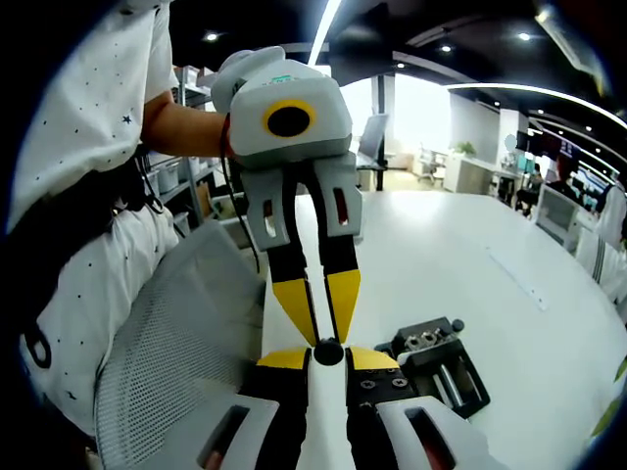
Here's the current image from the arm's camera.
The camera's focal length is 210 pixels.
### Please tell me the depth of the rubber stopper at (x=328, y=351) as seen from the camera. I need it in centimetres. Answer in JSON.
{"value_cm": 12.0}

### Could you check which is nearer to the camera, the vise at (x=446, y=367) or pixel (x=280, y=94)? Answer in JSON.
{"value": "pixel (x=280, y=94)"}

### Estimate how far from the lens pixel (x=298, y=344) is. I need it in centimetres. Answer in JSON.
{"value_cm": 28.2}

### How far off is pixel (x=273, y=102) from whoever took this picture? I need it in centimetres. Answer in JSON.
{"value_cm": 8.4}

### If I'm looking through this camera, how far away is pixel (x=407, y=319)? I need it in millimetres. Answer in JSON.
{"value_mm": 310}

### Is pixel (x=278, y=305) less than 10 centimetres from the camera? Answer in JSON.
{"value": false}

